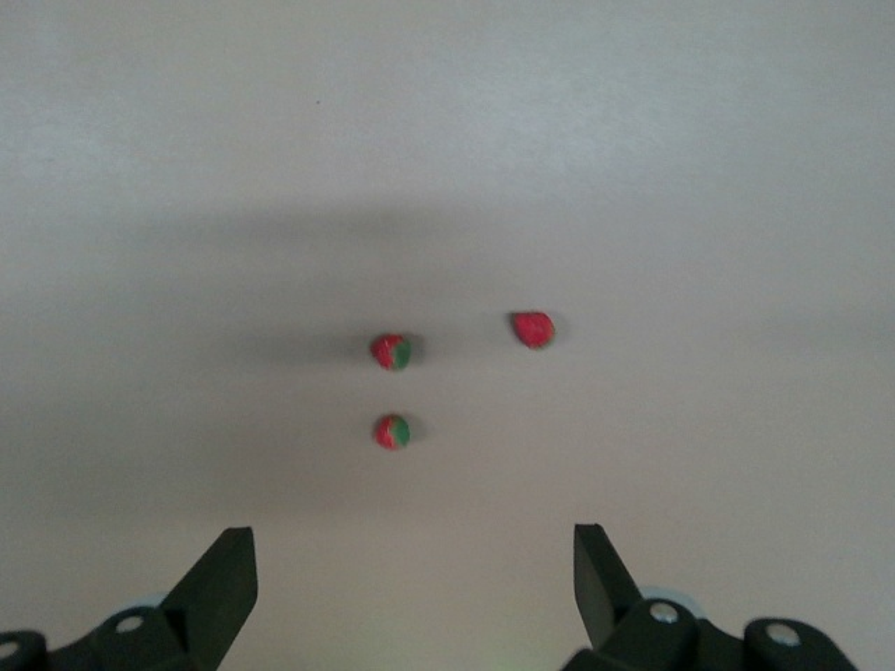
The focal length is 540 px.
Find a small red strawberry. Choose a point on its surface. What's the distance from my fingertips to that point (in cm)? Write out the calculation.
Where the fingertips would meet: pixel (415, 534), depth ≈ 16.4 cm
Small red strawberry: pixel (533, 327), depth ≈ 46.5 cm
Forward = object depth - fingertip depth = 46.5 - 16.4 = 30.1 cm
Right of the fingertips ≈ 8.1 cm
Down from the fingertips ≈ -6.8 cm
Distance = sqrt(forward^2 + right^2 + down^2) = sqrt(30.1^2 + 8.1^2 + (-6.8)^2) = 31.9 cm
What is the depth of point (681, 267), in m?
0.467
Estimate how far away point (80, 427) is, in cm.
53.2
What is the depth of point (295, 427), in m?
0.526
